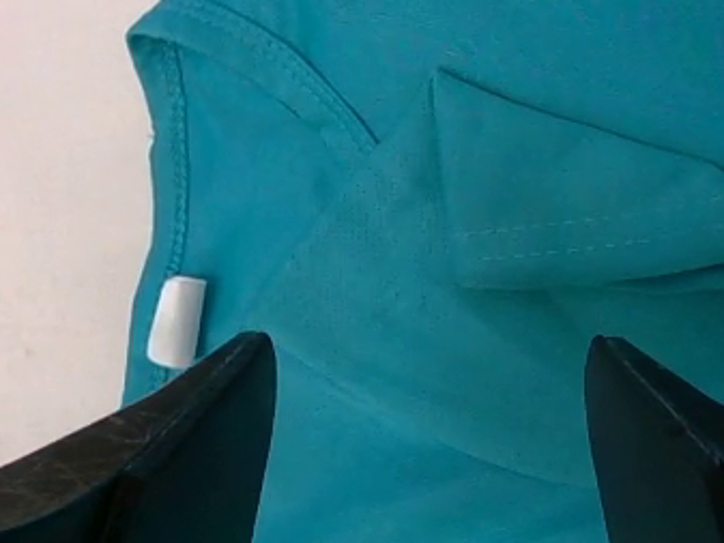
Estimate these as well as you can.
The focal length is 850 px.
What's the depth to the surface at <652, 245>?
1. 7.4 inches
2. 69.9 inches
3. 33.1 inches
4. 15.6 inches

1. 7.4 inches

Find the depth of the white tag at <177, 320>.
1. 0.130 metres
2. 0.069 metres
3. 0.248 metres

3. 0.248 metres

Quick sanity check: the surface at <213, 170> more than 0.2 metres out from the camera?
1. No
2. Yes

2. Yes

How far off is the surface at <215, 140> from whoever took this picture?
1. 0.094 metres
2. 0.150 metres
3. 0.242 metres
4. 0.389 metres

3. 0.242 metres

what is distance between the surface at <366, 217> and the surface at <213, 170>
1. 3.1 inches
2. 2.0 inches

2. 2.0 inches

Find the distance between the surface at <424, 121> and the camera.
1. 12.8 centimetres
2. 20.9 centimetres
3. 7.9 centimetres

2. 20.9 centimetres

